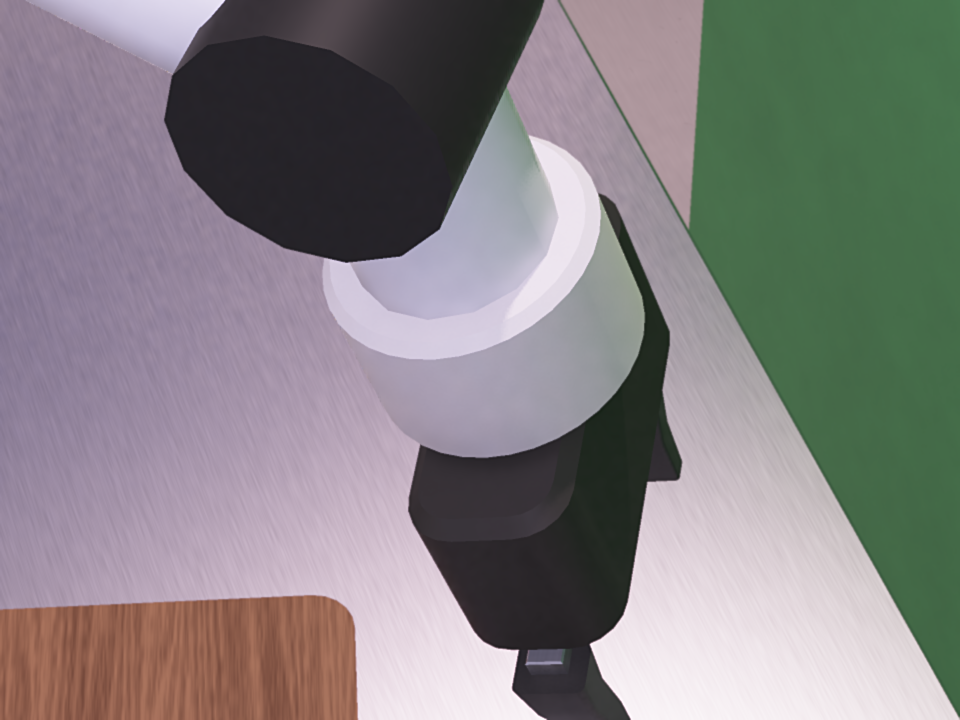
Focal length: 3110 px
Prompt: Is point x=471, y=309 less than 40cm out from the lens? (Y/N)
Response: N

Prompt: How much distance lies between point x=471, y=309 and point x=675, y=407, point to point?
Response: 33.9cm

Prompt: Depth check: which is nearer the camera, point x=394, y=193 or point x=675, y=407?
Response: point x=394, y=193

